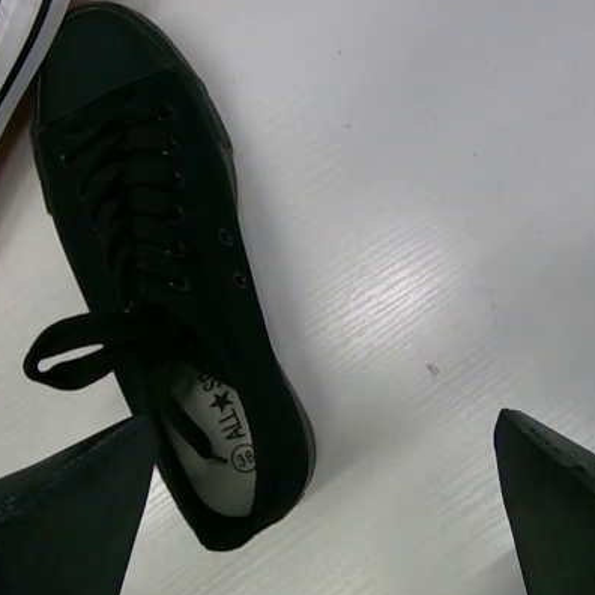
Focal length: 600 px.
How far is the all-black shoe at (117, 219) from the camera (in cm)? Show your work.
Physical size ≈ 24.1 cm
Edge pixels: (63, 24), (209, 547)
Apparent size = √((209 − 63)² + (547 − 24)²) = 543 px
Depth = focal length × physical size / apparent size = 600 × 24.1 / 543 = 26.6 cm
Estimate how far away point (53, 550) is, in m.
0.10
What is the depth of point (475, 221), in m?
0.29
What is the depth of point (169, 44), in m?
0.27
